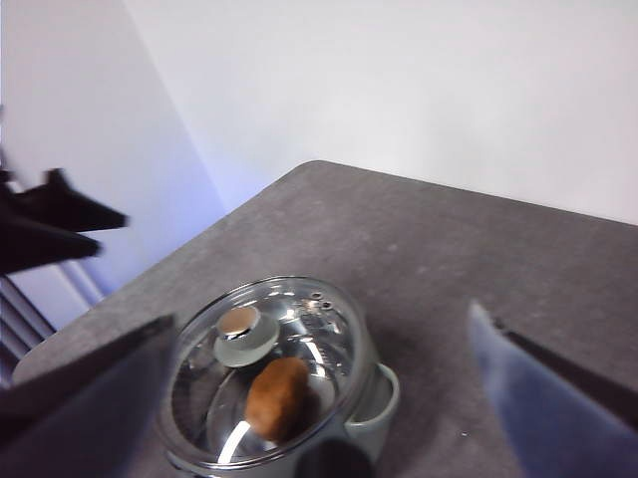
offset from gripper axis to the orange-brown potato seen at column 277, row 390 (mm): left 51, then down 252
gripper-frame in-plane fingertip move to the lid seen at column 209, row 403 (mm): left 136, then down 299
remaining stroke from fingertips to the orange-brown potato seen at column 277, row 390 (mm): 270
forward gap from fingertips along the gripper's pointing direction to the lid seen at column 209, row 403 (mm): 305
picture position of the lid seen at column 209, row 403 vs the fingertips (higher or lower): lower
